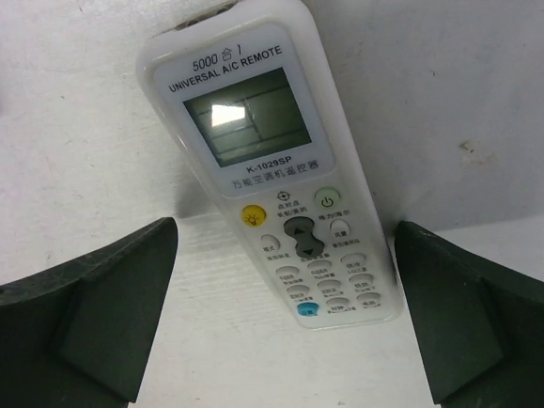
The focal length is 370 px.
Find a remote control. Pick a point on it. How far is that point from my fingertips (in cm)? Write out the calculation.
Where the fingertips would meet: pixel (284, 227), depth ≈ 14.9 cm
Remote control: pixel (236, 81), depth ≈ 9.5 cm
Ahead = object depth - fingertip depth = 9.5 - 14.9 = -5.4 cm
Right of the fingertips ≈ -1.1 cm
Down from the fingertips ≈ -4.4 cm
Total distance = √(ahead² + right² + down²) = √((-5.4)² + (-1.1)² + (-4.4)²) = 7.1 cm
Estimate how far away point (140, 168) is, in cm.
14.0
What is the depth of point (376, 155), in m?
0.130
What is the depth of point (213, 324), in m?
0.203
